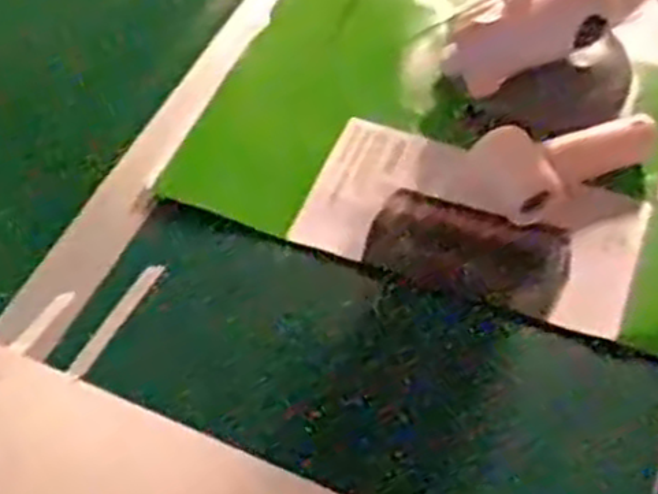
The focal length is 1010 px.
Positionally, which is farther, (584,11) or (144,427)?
(584,11)

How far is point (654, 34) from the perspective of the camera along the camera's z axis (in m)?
0.82

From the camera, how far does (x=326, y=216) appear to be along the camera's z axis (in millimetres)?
659

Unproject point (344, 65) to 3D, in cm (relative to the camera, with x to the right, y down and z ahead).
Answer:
(1.1, -13.7, 76.8)

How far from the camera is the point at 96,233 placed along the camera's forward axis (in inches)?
25.63

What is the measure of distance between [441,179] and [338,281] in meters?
0.10

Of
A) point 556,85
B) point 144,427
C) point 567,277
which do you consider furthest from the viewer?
point 556,85

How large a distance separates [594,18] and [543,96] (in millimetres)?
61

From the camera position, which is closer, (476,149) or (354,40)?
(476,149)

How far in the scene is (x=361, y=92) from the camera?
0.77 metres

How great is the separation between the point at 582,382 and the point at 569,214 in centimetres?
11.1

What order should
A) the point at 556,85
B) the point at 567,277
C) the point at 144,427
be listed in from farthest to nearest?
the point at 556,85 → the point at 567,277 → the point at 144,427

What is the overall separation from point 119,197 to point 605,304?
326 millimetres

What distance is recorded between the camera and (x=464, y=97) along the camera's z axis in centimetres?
72.4

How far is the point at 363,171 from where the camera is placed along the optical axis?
0.68 metres

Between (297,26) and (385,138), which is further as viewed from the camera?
(297,26)

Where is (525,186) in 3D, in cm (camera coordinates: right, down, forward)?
(12.4, -3.8, 64.6)

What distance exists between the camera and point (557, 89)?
72.6 cm

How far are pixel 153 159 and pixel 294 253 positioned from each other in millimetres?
121

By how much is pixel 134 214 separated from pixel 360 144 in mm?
160

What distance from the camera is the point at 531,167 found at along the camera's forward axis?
0.64 m

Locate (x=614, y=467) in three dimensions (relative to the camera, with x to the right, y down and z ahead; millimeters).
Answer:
(168, 130, 599)

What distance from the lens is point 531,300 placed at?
64.7 centimetres
